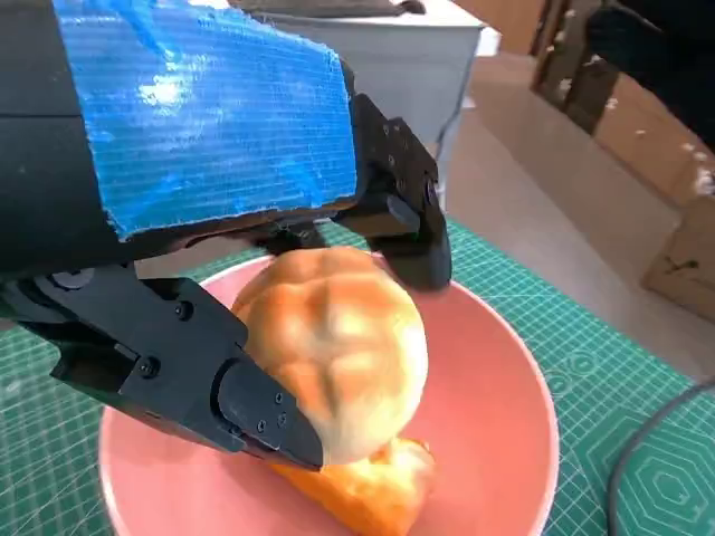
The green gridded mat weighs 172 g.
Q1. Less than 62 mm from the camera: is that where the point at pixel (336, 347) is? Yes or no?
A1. No

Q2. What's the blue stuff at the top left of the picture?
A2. It's a patch of blue tape stuck on the black gripper.

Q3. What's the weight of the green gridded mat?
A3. The green gridded mat weighs 172 g.

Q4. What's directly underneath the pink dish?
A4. a green cutting mat

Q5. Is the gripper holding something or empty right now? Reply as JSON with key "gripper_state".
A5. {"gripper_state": "holding something"}

